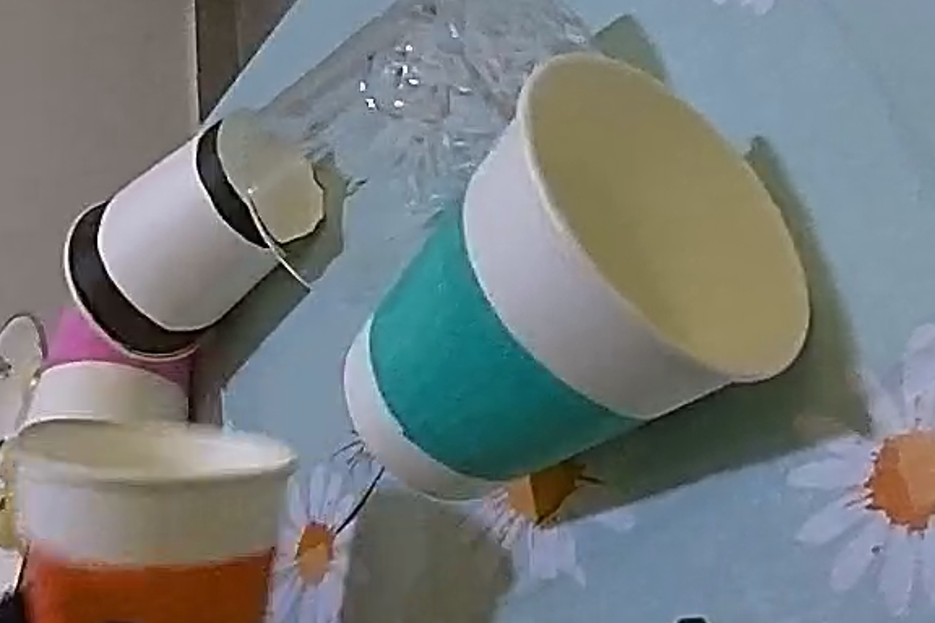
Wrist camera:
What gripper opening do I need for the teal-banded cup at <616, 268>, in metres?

0.063 metres

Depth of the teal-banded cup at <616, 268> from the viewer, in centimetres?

Maybe 17.0 centimetres.

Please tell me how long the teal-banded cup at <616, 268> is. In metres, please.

I make the teal-banded cup at <616, 268> about 0.098 metres.

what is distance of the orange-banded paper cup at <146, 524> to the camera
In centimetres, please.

The camera is 22.6 centimetres from the orange-banded paper cup at <146, 524>.

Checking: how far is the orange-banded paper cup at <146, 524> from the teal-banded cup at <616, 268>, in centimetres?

Around 12.3 centimetres.

